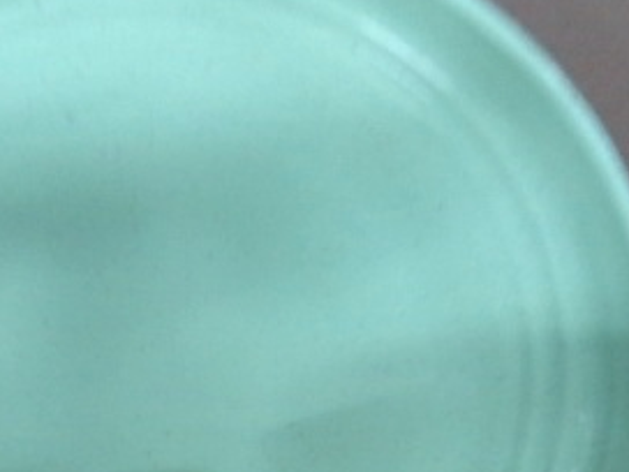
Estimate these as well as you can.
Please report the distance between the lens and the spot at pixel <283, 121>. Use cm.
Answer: 17.1 centimeters
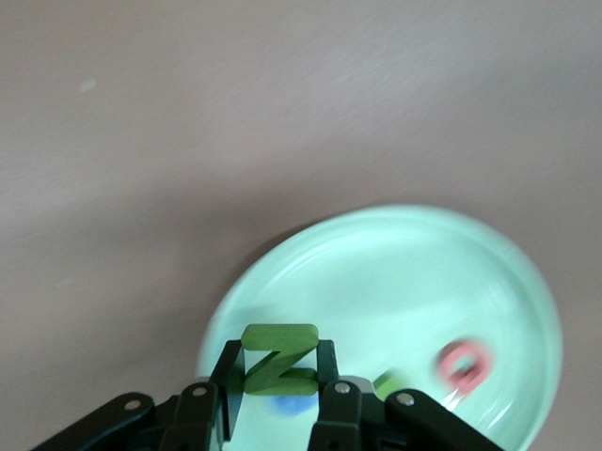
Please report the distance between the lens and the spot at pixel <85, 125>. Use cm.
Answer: 19.3 centimeters
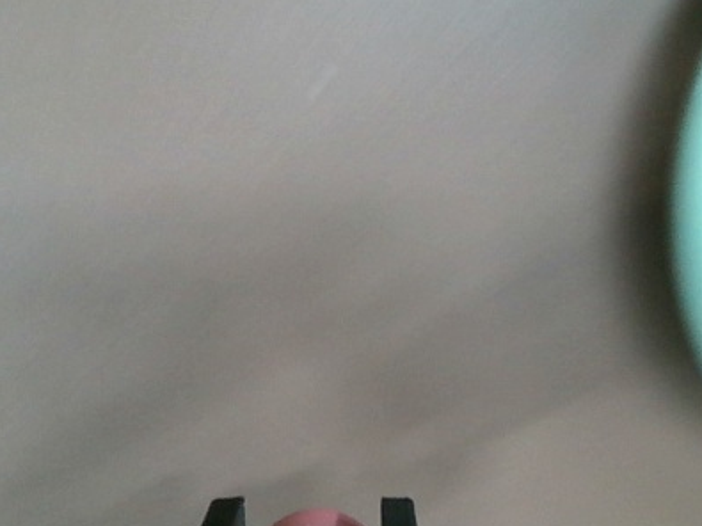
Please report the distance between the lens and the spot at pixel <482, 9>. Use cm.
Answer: 18.2 centimeters
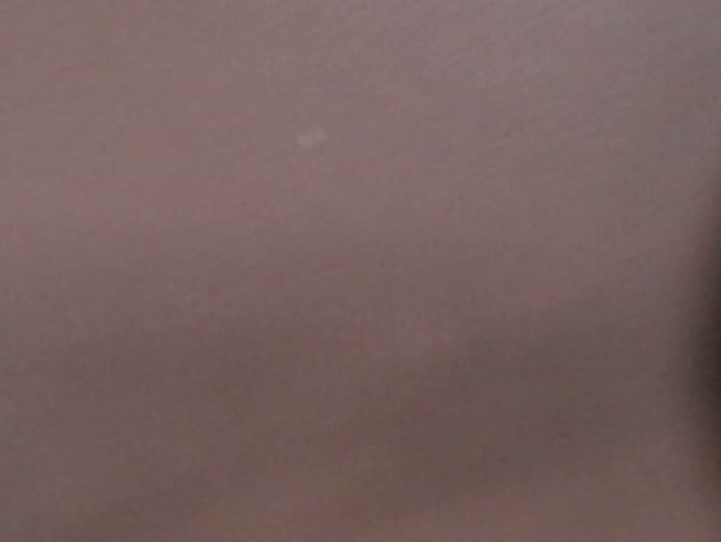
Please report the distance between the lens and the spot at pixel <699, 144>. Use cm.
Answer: 22.3 centimeters
